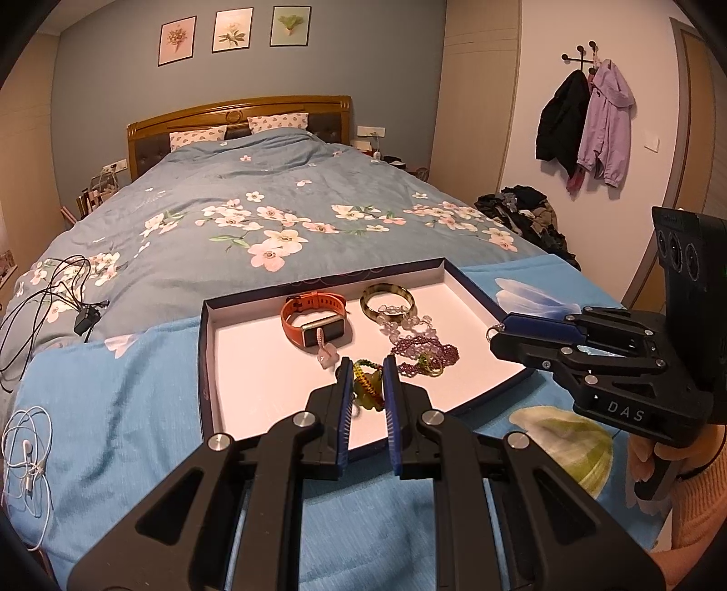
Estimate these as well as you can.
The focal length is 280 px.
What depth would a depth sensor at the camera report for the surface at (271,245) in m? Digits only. 0.52
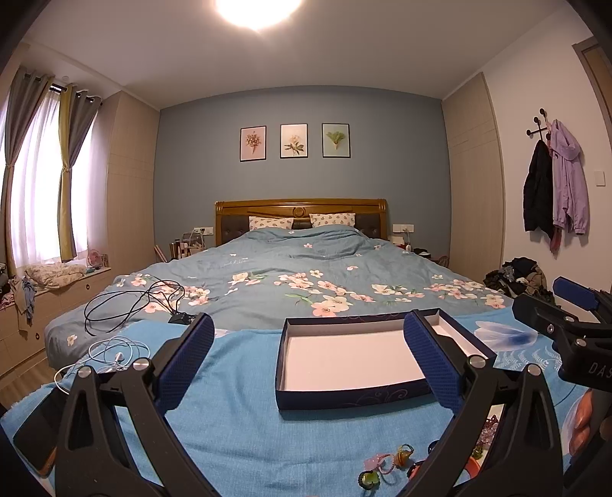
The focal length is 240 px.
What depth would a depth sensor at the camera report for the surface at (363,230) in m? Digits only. 2.29
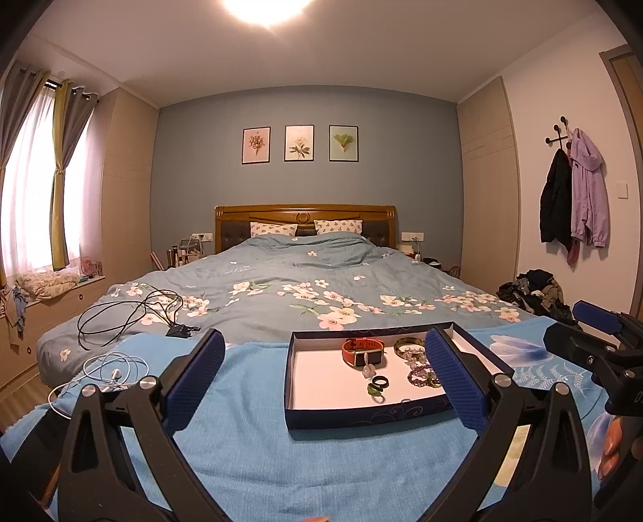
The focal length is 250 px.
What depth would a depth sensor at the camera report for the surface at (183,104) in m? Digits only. 2.17
